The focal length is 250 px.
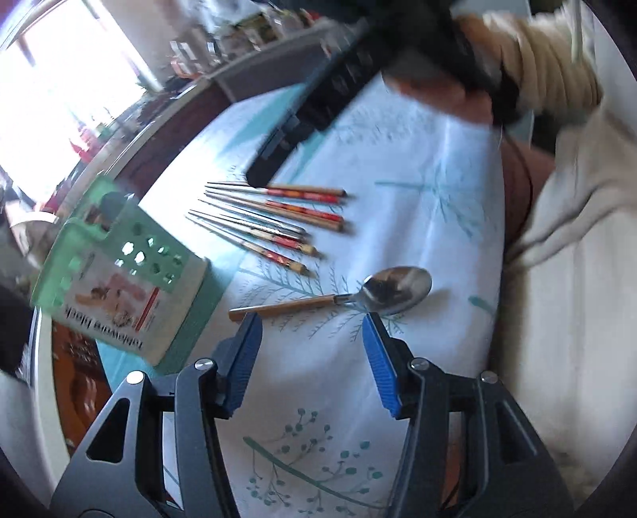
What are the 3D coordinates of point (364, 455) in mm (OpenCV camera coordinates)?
(29, 115, 102)

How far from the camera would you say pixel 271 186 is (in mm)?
274

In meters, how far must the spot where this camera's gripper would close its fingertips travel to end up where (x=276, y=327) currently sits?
0.062

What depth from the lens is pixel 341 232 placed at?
206mm

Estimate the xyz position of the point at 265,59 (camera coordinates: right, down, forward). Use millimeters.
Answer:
(-195, -798, 777)

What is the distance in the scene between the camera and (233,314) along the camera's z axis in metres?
0.203

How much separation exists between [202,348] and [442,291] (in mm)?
208

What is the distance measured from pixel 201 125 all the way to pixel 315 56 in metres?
0.641

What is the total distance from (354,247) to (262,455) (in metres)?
0.170

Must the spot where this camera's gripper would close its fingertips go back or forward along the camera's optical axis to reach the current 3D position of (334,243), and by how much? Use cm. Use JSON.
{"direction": "forward", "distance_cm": 7.3}

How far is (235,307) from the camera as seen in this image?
214 millimetres

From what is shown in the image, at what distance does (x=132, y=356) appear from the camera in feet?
0.798

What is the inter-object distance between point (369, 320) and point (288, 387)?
3.28 inches

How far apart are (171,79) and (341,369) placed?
1.761m

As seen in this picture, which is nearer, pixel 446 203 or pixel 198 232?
pixel 446 203

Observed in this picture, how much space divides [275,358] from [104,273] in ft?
0.554

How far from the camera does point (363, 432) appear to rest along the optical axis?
0.112 meters

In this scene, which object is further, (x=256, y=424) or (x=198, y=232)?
(x=198, y=232)

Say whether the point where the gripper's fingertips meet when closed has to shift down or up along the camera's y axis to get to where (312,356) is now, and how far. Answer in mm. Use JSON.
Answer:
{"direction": "down", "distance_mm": 35}

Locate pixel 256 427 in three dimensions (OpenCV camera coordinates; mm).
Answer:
(-39, 121, 137)

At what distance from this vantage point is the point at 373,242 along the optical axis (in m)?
0.186

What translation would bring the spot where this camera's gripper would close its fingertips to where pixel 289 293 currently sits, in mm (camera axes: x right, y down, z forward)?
(-18, -2, 66)

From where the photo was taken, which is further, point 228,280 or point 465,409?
point 228,280

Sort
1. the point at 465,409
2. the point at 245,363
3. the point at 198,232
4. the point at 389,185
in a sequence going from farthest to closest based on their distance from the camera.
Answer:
the point at 198,232, the point at 389,185, the point at 245,363, the point at 465,409

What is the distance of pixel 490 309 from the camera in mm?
121

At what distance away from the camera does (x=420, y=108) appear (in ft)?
0.849

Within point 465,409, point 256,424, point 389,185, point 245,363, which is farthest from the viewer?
point 389,185
